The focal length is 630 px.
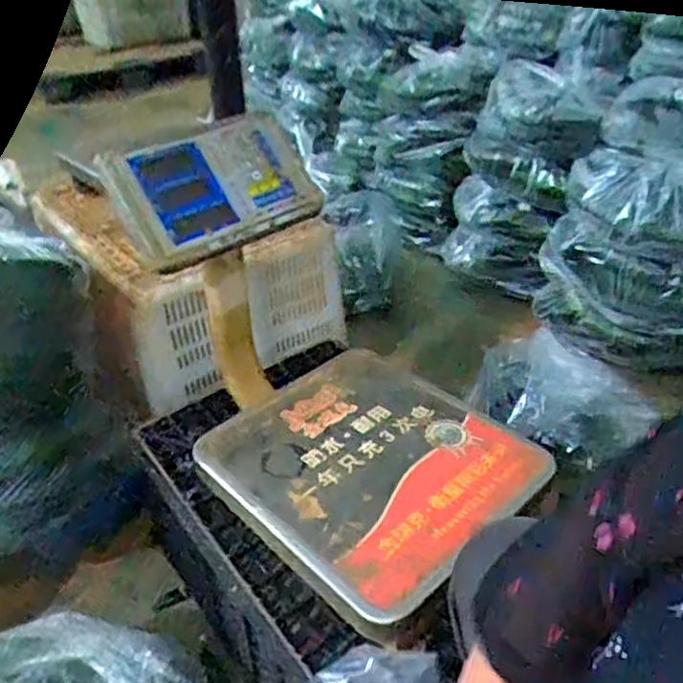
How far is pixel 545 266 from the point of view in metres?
1.442

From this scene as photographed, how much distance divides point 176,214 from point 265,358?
49.0 centimetres

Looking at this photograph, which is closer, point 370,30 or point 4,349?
point 4,349

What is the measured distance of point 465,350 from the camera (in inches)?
66.00

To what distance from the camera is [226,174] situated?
730mm

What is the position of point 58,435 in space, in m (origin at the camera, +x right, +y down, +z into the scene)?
(-0.366, 0.122, 0.815)

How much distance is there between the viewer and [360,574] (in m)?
0.602

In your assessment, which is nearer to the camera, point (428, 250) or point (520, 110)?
point (520, 110)

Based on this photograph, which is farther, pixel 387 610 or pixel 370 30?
pixel 370 30

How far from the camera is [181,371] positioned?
1.061 meters

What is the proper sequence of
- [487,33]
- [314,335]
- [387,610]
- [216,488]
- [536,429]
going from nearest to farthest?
[387,610] < [216,488] < [536,429] < [314,335] < [487,33]

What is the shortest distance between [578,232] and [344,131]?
101.7 cm

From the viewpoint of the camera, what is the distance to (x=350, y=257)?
153.5cm

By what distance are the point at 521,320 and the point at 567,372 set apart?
470mm

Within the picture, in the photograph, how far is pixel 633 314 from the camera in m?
1.275

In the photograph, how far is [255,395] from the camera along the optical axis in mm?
863

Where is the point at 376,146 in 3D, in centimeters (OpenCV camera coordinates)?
(10.4, -57.9, 187.2)

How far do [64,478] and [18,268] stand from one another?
0.279 metres

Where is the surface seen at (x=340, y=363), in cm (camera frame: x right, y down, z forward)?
(-0.2, 3.2, 88.9)

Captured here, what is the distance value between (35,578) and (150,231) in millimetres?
501

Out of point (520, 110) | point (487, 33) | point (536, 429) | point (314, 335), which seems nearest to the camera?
point (536, 429)

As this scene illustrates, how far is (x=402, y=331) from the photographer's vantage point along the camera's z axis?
171.8 centimetres

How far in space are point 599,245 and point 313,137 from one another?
1.086 m
